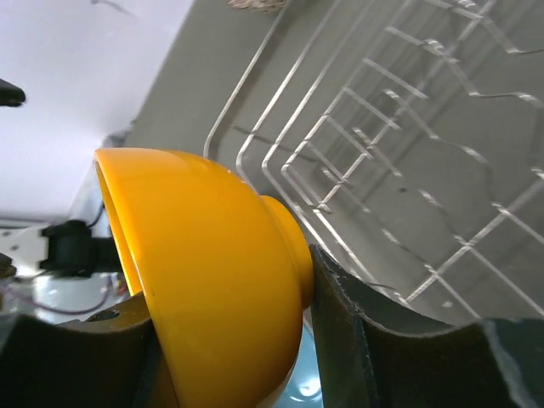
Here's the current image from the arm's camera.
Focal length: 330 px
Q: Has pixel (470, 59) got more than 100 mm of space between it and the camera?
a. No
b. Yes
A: b
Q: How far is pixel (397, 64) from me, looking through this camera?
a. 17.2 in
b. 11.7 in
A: b
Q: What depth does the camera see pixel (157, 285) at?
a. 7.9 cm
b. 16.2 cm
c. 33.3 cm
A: a
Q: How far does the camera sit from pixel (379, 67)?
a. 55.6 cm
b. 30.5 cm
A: b
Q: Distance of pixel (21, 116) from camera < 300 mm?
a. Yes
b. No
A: b
